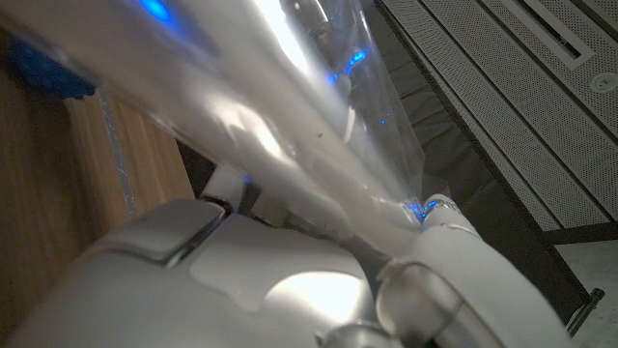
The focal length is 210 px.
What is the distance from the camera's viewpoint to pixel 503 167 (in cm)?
66.9

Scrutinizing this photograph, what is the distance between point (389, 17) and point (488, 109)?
1.552ft

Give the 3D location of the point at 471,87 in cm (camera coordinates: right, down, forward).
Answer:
(54.8, -30.0, 74.0)

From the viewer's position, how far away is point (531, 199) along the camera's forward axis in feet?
2.121

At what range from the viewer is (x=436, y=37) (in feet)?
2.557

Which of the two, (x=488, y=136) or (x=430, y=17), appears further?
(x=430, y=17)

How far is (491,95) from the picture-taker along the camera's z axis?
736 mm

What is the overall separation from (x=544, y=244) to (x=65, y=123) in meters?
1.006

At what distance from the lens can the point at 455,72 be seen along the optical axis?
75.1cm

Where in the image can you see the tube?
(261, 126)

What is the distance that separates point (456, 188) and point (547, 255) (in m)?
0.292

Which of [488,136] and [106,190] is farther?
[488,136]

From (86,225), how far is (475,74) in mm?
1025

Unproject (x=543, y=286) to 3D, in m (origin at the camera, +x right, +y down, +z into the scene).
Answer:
(0.612, 0.257, 0.570)

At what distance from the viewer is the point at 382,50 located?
77.5cm

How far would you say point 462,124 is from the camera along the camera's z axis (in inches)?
27.69

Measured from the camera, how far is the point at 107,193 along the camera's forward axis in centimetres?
22.7

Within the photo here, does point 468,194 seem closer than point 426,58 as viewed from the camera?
Yes
